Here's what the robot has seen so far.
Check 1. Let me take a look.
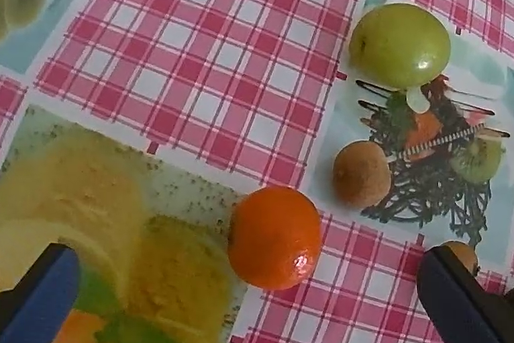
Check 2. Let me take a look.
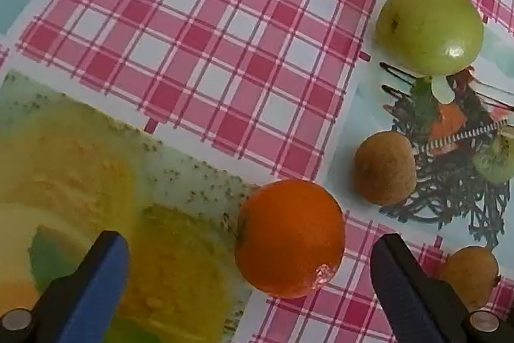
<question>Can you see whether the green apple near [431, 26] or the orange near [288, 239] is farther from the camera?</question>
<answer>the green apple</answer>
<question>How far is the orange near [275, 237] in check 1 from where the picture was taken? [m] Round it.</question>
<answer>0.13 meters</answer>
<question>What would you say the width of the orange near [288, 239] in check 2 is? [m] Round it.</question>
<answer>0.03 meters</answer>
